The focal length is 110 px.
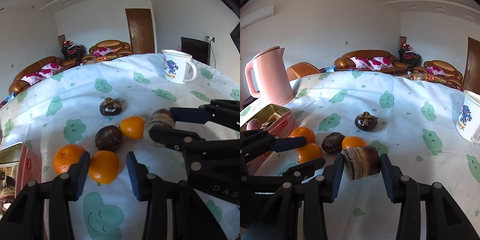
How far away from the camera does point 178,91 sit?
27.1 cm

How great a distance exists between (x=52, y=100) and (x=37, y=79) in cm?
214.1

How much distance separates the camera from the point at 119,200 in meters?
0.103

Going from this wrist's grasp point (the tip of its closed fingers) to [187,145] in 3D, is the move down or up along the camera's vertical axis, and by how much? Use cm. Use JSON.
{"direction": "up", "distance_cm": 2.4}

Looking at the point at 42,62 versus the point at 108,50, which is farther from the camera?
the point at 108,50

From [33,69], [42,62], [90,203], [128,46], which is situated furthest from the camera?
[128,46]

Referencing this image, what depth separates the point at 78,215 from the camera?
0.287 feet

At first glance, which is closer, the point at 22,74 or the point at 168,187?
the point at 168,187

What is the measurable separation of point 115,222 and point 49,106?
29.5cm

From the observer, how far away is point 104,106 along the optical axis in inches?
8.07

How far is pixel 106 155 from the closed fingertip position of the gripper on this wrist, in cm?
1.2

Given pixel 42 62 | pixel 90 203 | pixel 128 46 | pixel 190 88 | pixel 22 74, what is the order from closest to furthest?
pixel 90 203 < pixel 190 88 < pixel 22 74 < pixel 42 62 < pixel 128 46

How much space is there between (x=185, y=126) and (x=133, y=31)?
170.12 inches

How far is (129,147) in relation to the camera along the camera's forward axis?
0.158 meters

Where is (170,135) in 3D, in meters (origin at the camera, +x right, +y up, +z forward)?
(0.047, -0.013, 0.098)

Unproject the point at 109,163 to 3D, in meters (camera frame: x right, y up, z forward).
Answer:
(-0.010, -0.045, 0.111)

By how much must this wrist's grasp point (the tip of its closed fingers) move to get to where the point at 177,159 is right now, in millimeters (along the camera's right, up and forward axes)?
(95, -11, 7)

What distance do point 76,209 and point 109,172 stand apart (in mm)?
65

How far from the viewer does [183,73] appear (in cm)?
28.2

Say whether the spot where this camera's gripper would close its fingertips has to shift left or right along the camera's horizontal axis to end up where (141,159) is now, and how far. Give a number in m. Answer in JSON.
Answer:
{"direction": "right", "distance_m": 0.043}

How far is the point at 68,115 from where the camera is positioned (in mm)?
230

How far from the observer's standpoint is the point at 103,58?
186.7 cm

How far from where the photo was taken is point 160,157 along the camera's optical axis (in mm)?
141

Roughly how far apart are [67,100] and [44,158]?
6.59 inches

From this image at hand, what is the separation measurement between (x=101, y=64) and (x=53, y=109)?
0.668ft

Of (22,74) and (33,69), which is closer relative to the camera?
(22,74)

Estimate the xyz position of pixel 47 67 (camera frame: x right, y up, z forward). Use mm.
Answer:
(-1755, 1354, 2152)
